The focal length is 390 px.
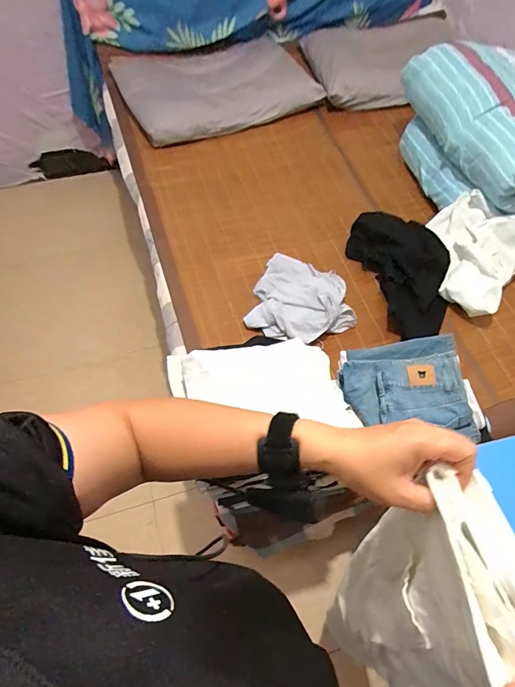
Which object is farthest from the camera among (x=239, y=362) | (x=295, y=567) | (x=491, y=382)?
(x=295, y=567)

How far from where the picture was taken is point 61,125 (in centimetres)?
215.3

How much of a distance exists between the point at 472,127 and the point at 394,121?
472 mm

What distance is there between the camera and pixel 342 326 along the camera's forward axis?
114.9 cm

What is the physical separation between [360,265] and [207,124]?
829 millimetres

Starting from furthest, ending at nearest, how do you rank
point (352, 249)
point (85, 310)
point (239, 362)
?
point (85, 310) > point (352, 249) > point (239, 362)

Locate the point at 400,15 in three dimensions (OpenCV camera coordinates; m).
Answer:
(0.661, -1.368, 2.059)

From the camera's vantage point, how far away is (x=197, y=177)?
1.604 metres

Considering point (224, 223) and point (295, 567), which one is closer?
point (295, 567)

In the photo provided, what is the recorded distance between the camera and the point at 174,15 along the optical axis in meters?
1.795

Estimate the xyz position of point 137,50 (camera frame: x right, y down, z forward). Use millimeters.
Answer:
(-440, -1073, 1900)

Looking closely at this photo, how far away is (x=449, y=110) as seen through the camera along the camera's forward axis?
55.81 inches

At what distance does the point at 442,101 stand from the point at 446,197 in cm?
33.5

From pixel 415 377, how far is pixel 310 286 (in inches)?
17.91

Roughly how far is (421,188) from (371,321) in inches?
23.24

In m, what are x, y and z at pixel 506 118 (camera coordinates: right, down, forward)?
(0.716, -0.595, 1.221)

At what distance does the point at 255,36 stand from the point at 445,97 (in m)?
0.907

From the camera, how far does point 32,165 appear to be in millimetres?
2245

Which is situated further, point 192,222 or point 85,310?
point 85,310

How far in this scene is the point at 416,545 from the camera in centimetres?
32.7

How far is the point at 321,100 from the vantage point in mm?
1724

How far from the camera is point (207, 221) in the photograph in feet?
4.873

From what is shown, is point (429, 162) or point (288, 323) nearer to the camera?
point (288, 323)
